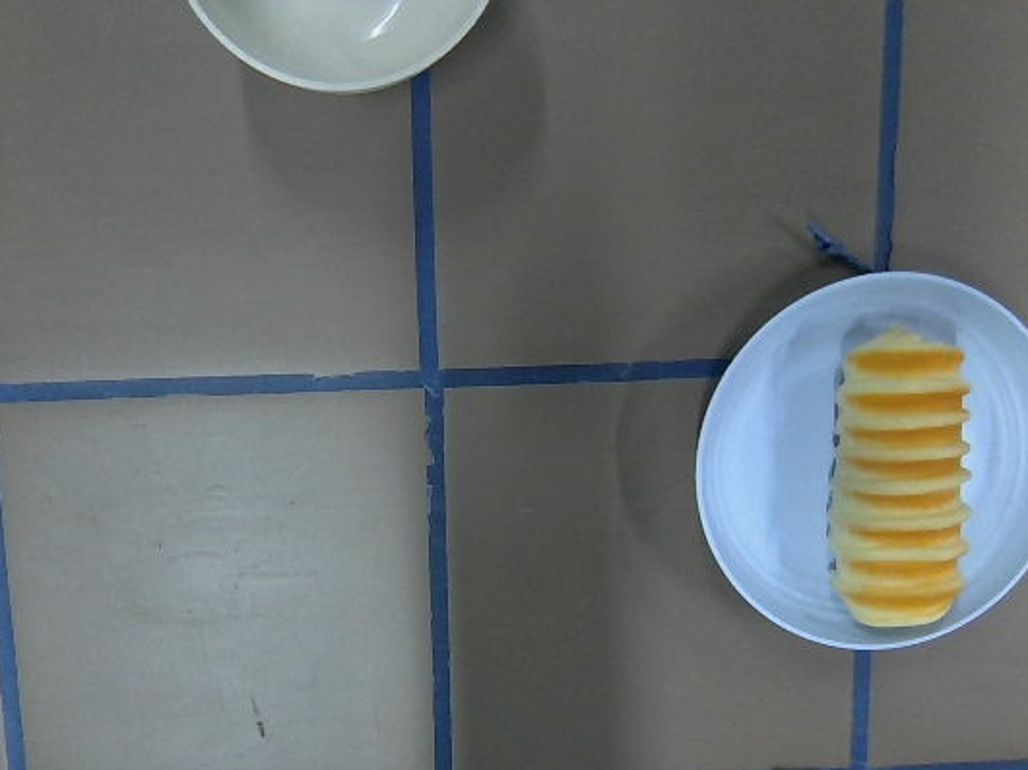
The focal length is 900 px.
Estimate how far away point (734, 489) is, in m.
0.492
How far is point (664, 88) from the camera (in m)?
0.464
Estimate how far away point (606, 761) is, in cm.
51.8
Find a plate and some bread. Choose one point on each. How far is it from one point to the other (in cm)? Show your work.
Plate: at (767, 435), depth ≈ 49.0 cm
Bread: at (900, 513), depth ≈ 45.3 cm
Difference across the image ≈ 6.7 cm
Depth difference = 49.0 - 45.3 = 3.7 cm
Total distance = √(difference across the image² + depth difference²) = √(6.7² + 3.7²) = 7.7 cm
